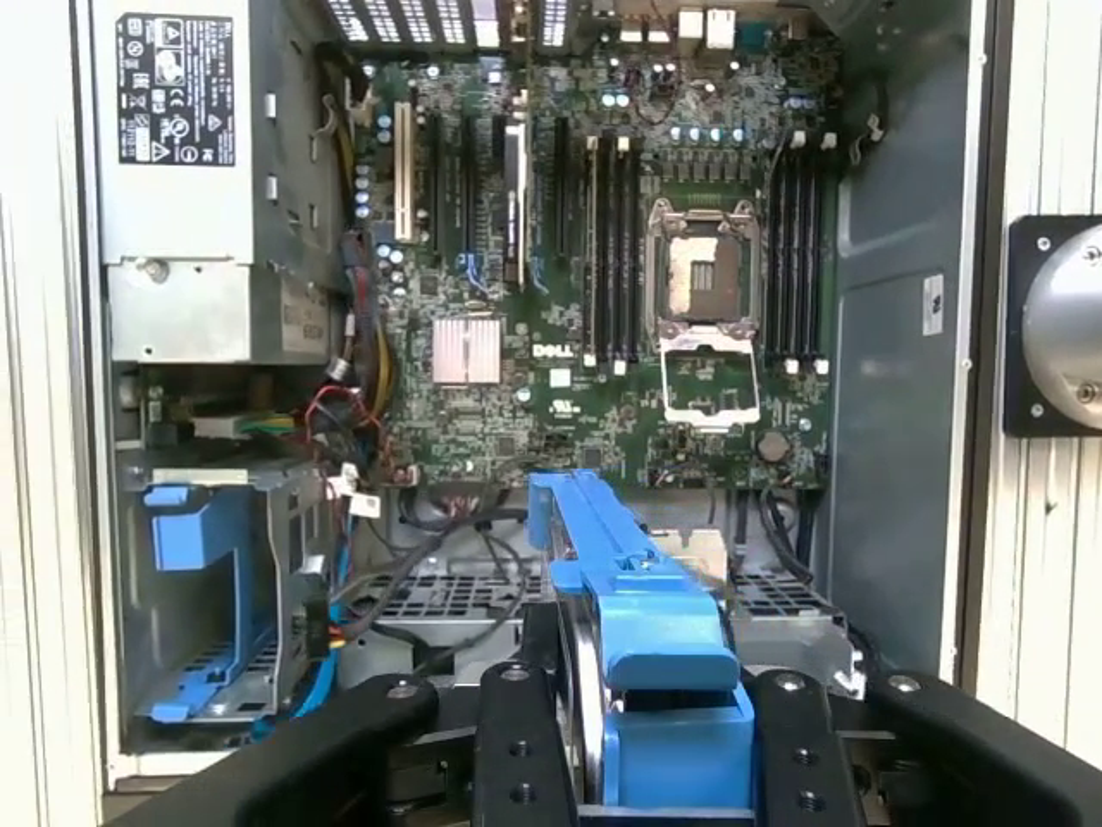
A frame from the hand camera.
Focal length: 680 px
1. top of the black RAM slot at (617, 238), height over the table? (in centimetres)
3.2
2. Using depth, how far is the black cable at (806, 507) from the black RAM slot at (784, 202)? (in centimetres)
21.3
